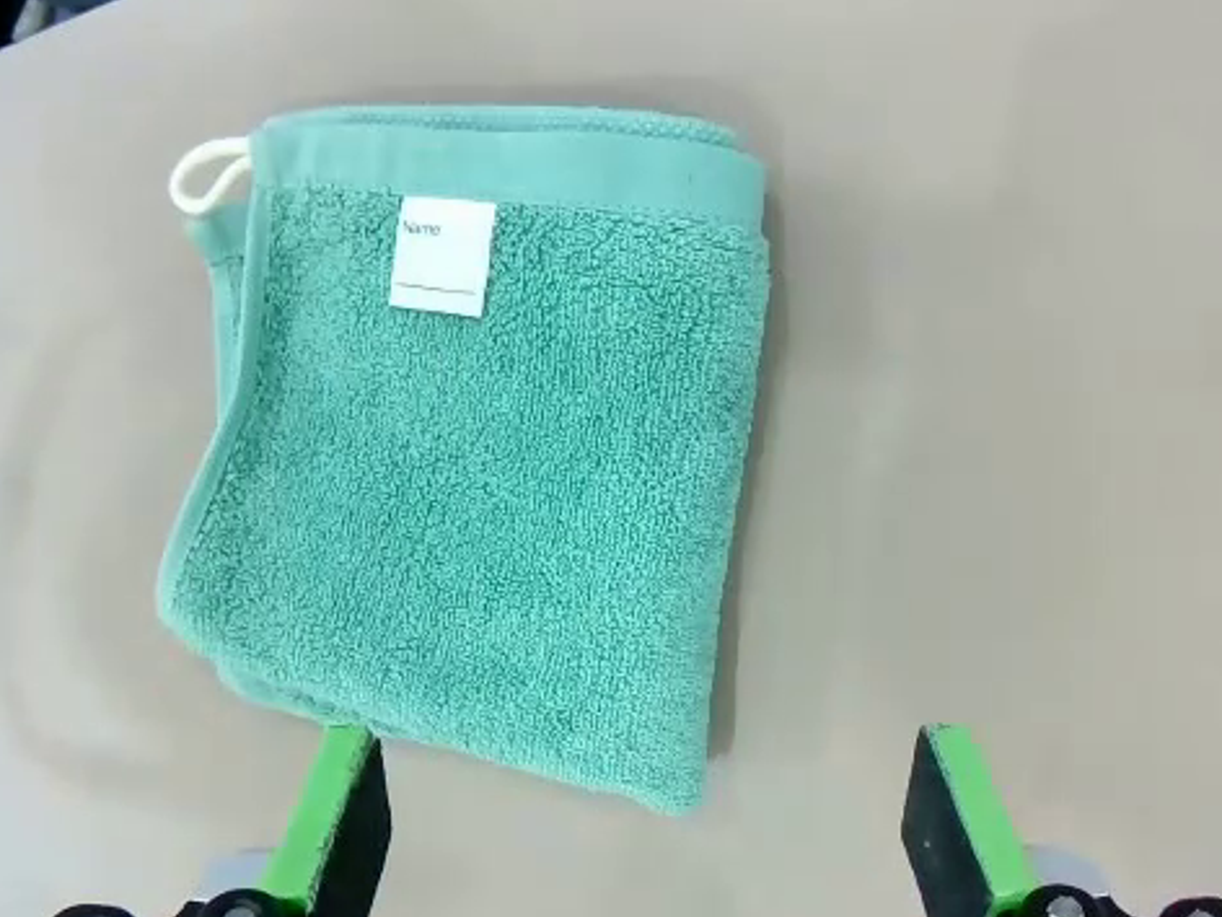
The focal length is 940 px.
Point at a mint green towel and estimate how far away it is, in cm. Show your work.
Position in the image: (454, 527)
Endpoints: (421, 738), (498, 108)
Size in pixels = √((498 - 421)² + (738 - 108)²) = 635 px
Physical size ≈ 17.9 cm
Distance = focal length · physical size / size in pixels = 940 · 17.9 / 635 = 26.5 cm
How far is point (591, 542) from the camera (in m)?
0.249
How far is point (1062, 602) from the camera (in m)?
0.224
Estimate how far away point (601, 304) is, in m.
0.230
